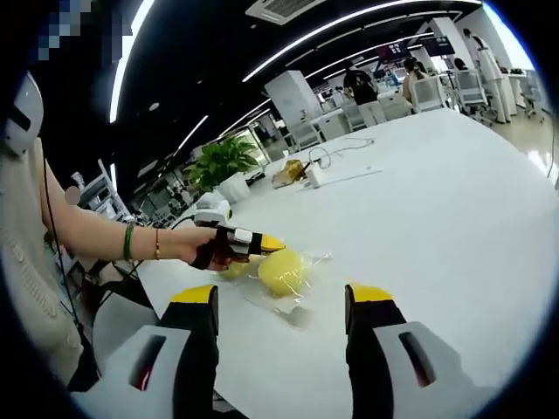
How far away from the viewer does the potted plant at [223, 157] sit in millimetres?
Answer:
850 mm
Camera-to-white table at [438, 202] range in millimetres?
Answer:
239 mm
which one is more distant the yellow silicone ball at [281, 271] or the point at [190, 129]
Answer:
the point at [190, 129]
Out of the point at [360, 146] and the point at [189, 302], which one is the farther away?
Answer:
the point at [360, 146]
